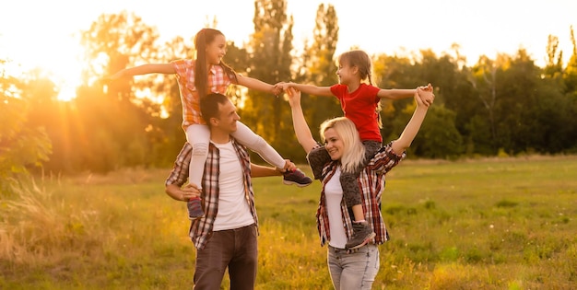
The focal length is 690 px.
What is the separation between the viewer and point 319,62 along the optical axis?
2106 inches

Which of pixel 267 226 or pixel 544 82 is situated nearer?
pixel 267 226

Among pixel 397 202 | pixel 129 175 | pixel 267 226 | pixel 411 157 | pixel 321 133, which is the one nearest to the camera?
pixel 321 133

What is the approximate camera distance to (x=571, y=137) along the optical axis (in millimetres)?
60125

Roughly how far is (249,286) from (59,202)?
1025 cm

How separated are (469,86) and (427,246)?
5398 centimetres

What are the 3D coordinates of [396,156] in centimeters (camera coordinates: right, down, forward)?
(72, 7, 457)

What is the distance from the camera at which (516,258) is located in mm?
10148

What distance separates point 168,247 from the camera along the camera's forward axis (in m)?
11.6

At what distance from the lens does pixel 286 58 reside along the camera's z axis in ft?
174

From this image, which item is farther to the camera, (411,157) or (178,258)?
(411,157)

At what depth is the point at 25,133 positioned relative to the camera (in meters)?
10.6

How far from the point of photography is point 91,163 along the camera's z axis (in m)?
44.1

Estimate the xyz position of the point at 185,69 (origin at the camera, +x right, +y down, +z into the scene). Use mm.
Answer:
(-748, -550, 5035)

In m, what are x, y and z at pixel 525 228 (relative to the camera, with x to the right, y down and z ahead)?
(4.29, 1.51, 12.49)

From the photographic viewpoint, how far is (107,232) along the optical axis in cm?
1223

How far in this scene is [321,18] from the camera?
5900cm

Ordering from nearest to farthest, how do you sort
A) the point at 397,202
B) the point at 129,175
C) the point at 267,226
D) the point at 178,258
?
1. the point at 178,258
2. the point at 267,226
3. the point at 397,202
4. the point at 129,175

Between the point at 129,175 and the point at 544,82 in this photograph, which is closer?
the point at 129,175

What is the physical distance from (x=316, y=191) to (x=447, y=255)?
15430 mm

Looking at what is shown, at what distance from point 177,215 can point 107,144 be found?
1155 inches

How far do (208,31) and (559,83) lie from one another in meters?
64.6

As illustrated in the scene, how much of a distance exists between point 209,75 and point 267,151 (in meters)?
0.71
